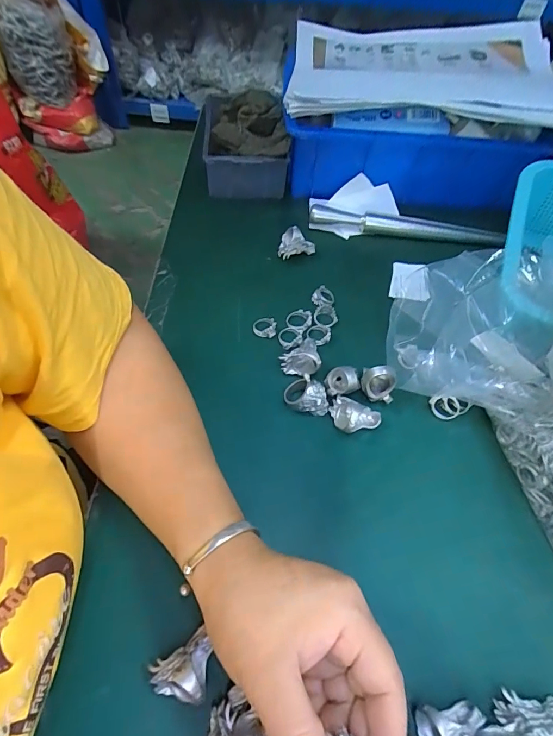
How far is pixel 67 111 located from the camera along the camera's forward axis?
2.111 meters

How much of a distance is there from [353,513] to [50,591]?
197mm

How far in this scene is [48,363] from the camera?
197 mm

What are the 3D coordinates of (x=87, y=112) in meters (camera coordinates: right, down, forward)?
(-1.041, -1.408, 2.234)

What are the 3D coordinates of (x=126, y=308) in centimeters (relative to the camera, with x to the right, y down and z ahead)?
(-10.0, -4.0, 27.1)

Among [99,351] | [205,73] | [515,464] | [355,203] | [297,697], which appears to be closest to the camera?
[297,697]

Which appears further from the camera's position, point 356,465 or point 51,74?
point 51,74

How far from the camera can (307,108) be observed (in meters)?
0.402

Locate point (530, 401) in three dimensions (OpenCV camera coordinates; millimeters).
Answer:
(189, 25, 309)

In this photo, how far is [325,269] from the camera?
1.452 feet

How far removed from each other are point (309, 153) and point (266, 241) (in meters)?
0.102

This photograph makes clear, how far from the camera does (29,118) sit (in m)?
2.076

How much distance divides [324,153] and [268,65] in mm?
1865

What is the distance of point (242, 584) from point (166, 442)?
95 millimetres

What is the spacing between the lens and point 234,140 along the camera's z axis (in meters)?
0.485

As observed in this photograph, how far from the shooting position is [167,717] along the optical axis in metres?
0.225

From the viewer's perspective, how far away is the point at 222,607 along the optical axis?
199mm

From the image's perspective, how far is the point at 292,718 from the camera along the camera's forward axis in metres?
0.169

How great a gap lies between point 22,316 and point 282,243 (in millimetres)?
299

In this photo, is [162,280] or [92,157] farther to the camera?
[92,157]

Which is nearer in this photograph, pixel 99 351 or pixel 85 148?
pixel 99 351

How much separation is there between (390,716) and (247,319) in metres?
0.297

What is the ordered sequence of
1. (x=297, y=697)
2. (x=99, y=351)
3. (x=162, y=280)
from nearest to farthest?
(x=297, y=697)
(x=99, y=351)
(x=162, y=280)
